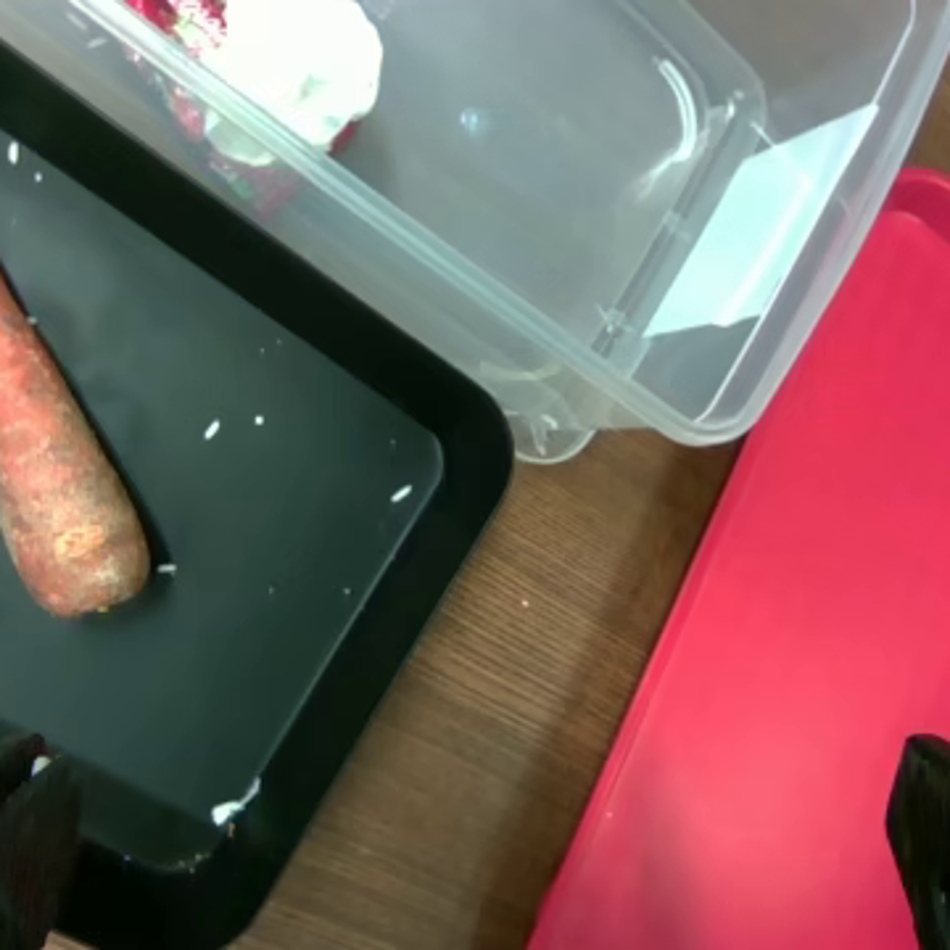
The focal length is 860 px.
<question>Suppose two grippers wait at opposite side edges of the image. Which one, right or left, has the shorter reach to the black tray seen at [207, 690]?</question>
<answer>left</answer>
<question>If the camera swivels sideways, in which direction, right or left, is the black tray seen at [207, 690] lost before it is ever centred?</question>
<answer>right</answer>
